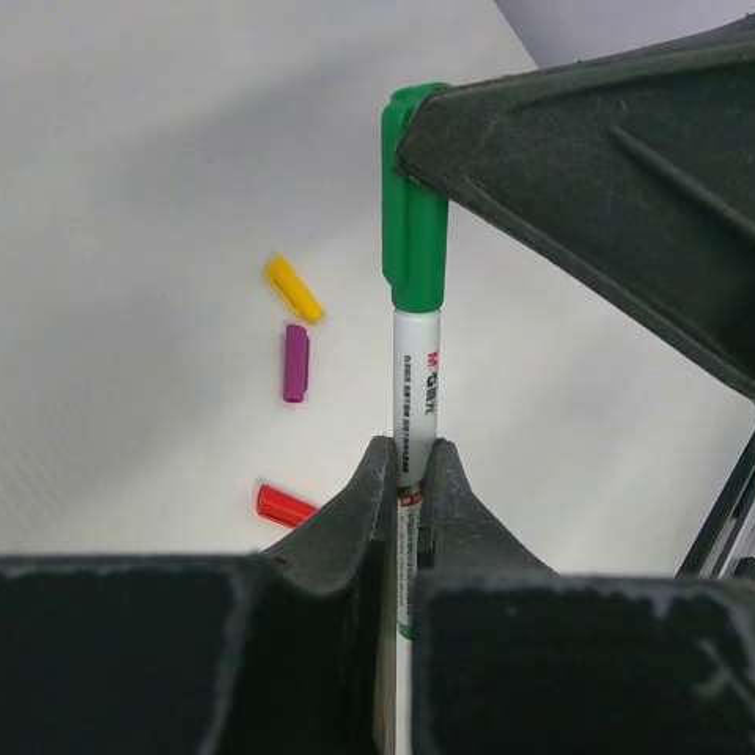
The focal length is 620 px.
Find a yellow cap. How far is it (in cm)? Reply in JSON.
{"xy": [280, 274], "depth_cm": 34.0}
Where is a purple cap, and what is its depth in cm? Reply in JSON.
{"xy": [298, 342], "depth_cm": 33.2}
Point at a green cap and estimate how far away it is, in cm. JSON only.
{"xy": [412, 211], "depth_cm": 11.3}
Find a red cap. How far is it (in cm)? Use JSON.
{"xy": [277, 504], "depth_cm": 30.2}
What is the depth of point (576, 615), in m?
0.03
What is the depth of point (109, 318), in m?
0.29
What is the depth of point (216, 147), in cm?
34.8
